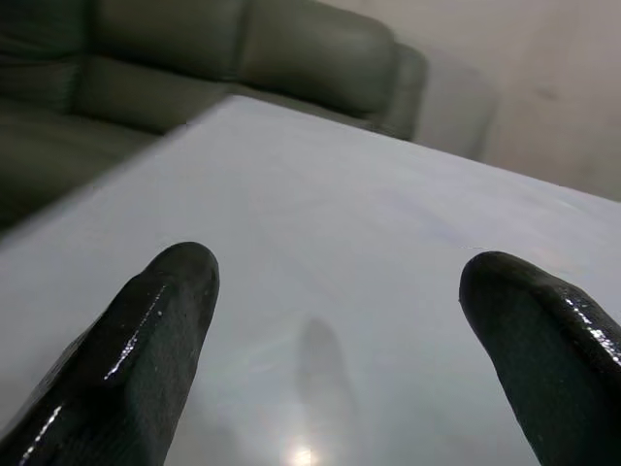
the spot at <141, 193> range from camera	0.281 m
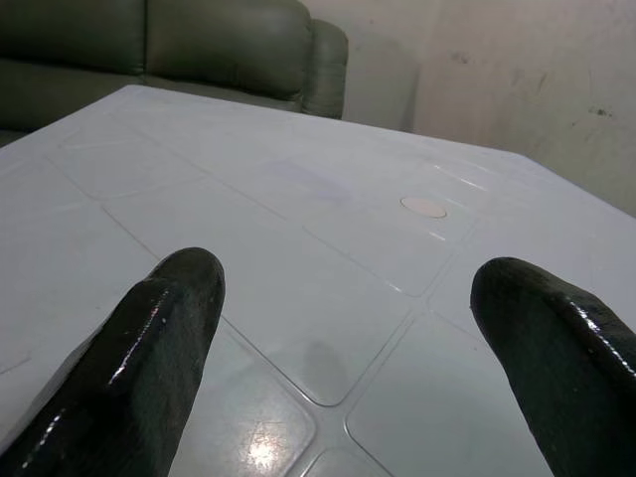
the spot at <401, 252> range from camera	0.315 m
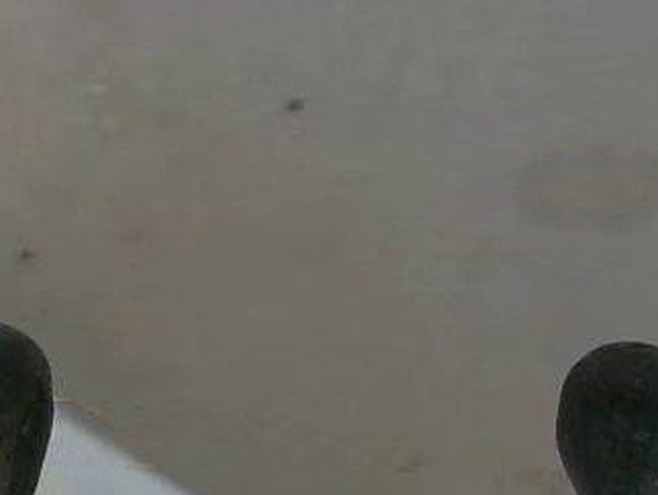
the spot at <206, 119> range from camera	0.532 m
